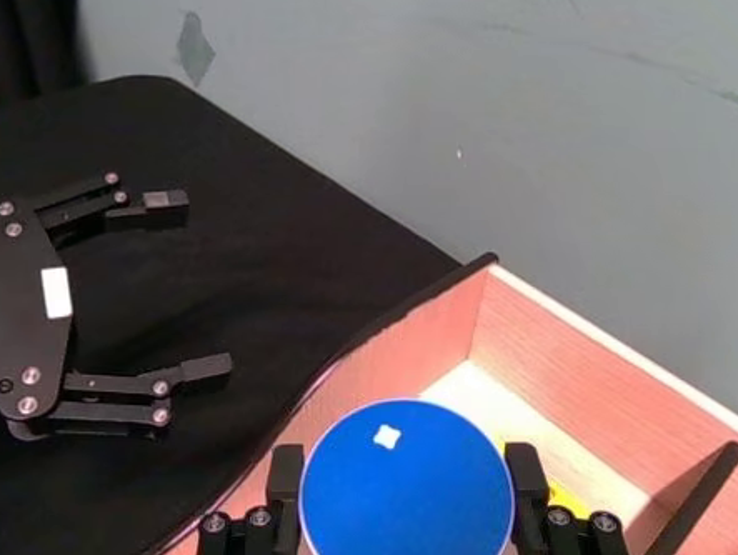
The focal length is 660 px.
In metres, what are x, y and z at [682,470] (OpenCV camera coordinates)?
(0.111, 0.068, 0.231)

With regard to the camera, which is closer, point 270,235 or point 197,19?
point 270,235

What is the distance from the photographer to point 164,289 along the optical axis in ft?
1.461

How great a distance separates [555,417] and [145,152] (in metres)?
0.449

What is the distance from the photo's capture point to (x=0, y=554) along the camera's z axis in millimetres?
299

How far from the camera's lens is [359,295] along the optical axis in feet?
1.490

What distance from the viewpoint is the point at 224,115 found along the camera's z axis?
64.6cm

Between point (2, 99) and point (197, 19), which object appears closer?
point (197, 19)

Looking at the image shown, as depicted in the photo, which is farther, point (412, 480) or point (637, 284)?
point (637, 284)

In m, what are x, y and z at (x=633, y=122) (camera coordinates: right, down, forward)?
(0.145, -0.085, 0.355)

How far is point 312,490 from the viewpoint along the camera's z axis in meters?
0.146

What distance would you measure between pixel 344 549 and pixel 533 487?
4.5cm

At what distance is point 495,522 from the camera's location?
0.141 m

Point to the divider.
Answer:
(682,505)

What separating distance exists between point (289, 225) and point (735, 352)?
0.317m

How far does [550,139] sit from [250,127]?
33.8 centimetres

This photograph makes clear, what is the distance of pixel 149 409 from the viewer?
0.230 metres

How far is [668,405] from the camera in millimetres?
225
